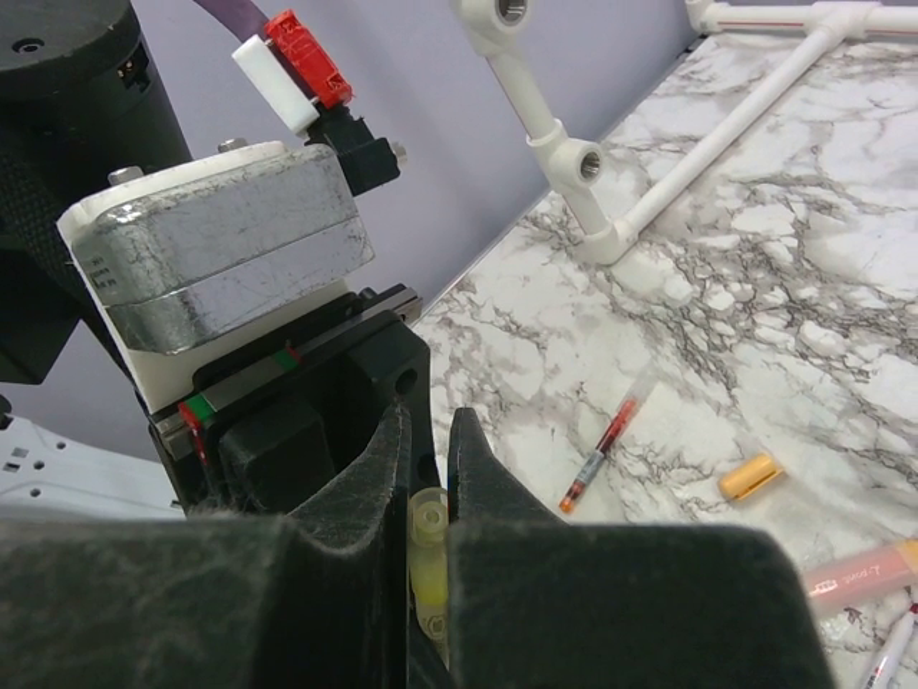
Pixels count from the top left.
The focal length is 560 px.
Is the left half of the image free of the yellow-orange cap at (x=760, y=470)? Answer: Yes
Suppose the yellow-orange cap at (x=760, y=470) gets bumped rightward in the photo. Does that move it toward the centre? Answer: No
